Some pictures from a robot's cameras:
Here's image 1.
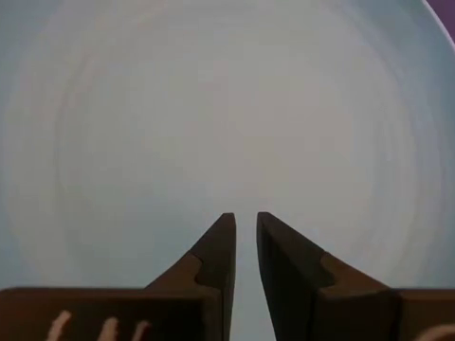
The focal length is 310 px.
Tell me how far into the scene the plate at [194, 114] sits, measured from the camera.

About 16.5 centimeters.

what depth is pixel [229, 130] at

That's 16.9 centimeters.

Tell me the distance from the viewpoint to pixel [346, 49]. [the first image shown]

About 19.7 centimeters.

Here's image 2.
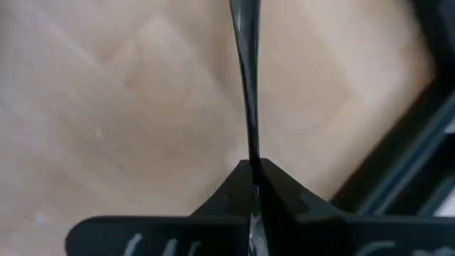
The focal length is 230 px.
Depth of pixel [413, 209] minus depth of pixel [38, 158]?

Roughly 7.8 centimeters farther from the camera.

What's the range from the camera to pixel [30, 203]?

Estimated at 10.1 centimeters.

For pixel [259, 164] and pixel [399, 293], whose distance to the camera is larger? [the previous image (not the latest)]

It's pixel [259, 164].

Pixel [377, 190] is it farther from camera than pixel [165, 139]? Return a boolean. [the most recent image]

True

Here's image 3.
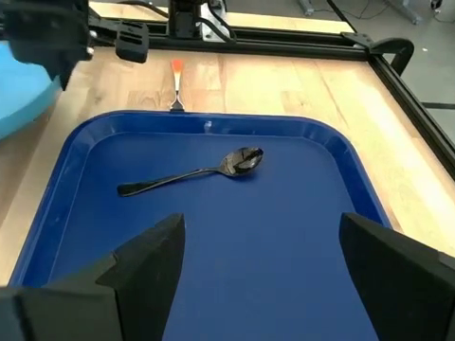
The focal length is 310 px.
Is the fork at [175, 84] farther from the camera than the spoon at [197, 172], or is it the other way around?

I think the fork.

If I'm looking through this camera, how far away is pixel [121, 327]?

Its depth is about 5.9 centimeters.

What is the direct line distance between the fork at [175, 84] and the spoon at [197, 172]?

It comes to 18.0 centimeters.

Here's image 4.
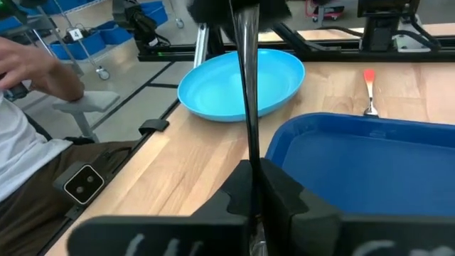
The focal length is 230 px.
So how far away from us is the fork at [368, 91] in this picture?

Estimated at 37.8 centimeters.

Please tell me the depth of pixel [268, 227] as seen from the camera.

Looks like 7.7 centimeters.

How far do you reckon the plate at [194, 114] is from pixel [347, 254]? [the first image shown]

Looks like 11.5 centimeters.

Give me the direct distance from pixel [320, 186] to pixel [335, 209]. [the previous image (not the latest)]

My estimate is 3.6 centimeters.

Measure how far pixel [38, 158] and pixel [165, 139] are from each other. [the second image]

About 5.4 centimeters apart.

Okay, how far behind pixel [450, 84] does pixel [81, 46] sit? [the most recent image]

241.6 centimeters more distance.

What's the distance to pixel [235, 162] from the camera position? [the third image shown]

Around 37.2 centimeters.

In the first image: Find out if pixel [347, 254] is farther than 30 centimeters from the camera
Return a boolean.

False

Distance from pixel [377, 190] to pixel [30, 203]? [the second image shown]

roughly 20.1 centimeters

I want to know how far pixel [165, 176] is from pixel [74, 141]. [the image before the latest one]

Close to 11.1 centimeters.

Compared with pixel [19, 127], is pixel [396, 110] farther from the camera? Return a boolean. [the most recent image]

False

